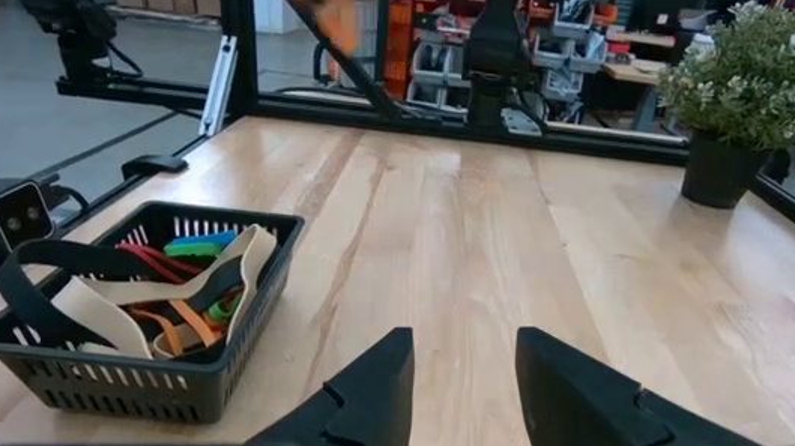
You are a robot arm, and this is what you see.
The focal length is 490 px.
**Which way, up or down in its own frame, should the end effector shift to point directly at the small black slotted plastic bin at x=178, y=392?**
down

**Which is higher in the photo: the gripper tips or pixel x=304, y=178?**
pixel x=304, y=178

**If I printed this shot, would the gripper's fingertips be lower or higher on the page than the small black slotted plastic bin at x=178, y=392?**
higher

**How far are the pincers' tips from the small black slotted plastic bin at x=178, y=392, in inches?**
6.8

